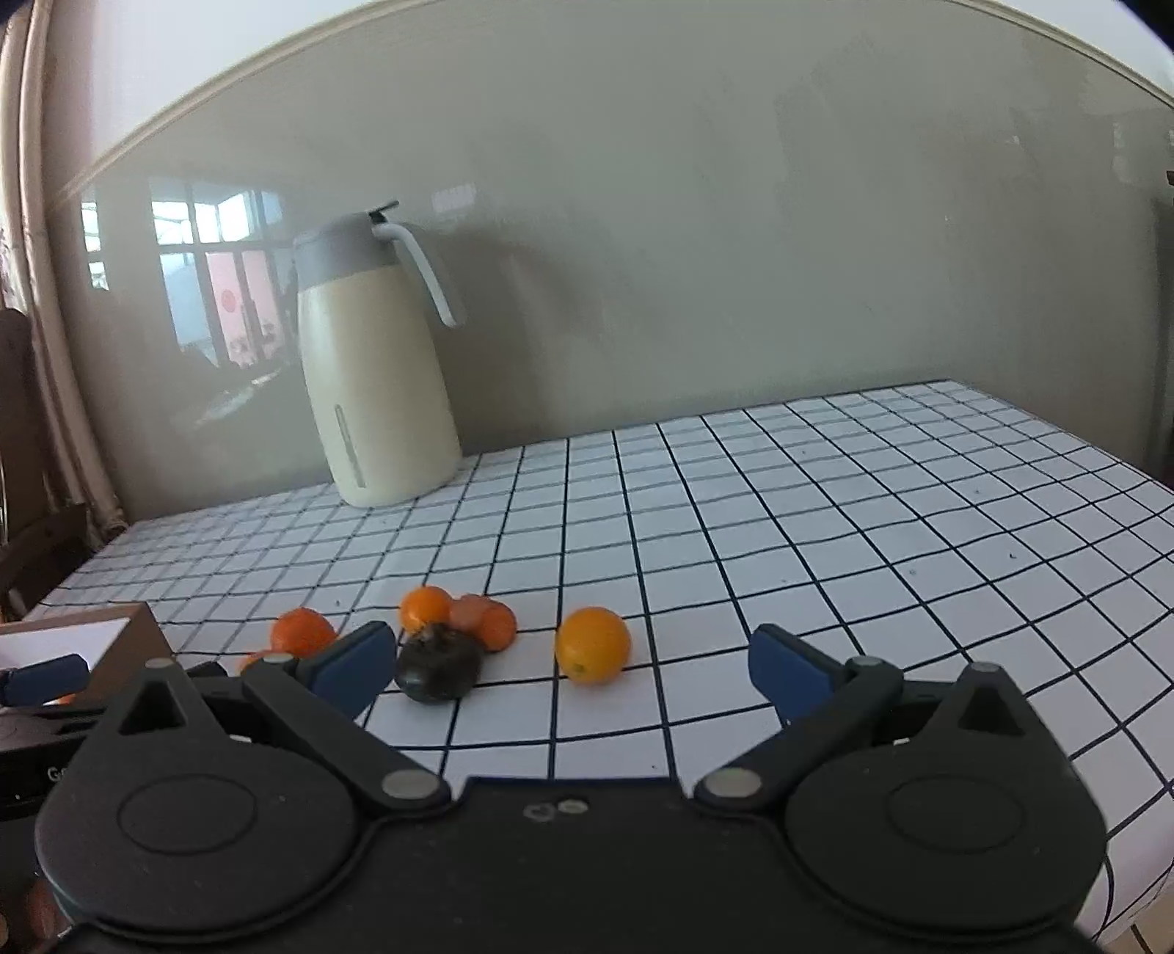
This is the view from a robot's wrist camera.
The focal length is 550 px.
Question: Which of the small round orange fruit at [593, 643] or the cream thermos jug would a right-to-left scan of the image pass over second?
A. the cream thermos jug
B. the small round orange fruit
Answer: A

Question: Should a claim that the small round orange fruit at [593, 643] takes up more space than the cream thermos jug be corrected?
A. no
B. yes
Answer: B

Question: If the small round orange fruit at [593, 643] is going to bump into the cream thermos jug by moving sideways, it has to move which way in the picture, left or right?
A. right
B. left
Answer: B

Question: Mirror this picture across its vertical midline: is the brown cardboard box at [119, 637] now left or right of centre?
A. left
B. right
Answer: B

Question: If both were equally far from the lens, would the cream thermos jug block more of the view behind it than the small round orange fruit at [593, 643]?
A. yes
B. no
Answer: A

